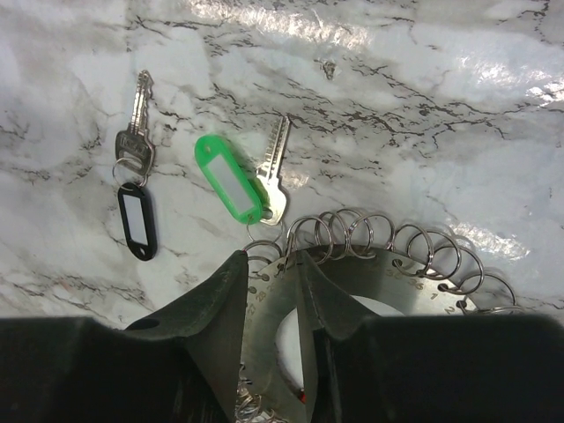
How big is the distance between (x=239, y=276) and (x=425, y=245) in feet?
0.281

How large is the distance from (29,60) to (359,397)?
0.233m

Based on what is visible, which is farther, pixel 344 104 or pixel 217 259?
pixel 217 259

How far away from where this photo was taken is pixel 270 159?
0.162 meters

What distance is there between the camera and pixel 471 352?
0.103 feet

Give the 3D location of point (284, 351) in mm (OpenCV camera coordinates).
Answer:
(0, 80, 201)

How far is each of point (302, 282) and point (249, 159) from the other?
0.080 metres

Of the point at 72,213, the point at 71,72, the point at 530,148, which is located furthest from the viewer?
the point at 72,213

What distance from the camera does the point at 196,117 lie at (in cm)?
16.8

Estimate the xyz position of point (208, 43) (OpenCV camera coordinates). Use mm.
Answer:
(-34, -76, 154)

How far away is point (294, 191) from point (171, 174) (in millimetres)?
68

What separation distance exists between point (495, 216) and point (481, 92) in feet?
0.164

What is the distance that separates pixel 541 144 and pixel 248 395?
20.0 cm

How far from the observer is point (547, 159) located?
0.423 ft

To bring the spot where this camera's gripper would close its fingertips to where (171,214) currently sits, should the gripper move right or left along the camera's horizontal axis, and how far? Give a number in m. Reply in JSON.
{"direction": "left", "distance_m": 0.057}

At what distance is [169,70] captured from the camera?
164 mm

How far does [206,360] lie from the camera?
7.4cm

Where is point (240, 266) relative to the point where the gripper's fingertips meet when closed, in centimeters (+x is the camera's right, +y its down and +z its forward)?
(-1.0, 0.0, -2.2)

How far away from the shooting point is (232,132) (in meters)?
0.165

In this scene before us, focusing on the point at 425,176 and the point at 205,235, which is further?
the point at 205,235

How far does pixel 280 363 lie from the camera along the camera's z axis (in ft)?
0.668

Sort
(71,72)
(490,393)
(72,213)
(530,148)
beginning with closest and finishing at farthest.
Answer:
(490,393) → (530,148) → (71,72) → (72,213)

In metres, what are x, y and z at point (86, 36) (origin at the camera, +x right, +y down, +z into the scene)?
(-0.099, -0.089, 0.171)

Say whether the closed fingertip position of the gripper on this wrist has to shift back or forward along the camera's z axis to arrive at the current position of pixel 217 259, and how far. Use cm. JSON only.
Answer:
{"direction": "forward", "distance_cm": 4.5}

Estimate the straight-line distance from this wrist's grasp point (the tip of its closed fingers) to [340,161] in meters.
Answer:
0.053

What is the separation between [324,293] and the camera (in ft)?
0.316
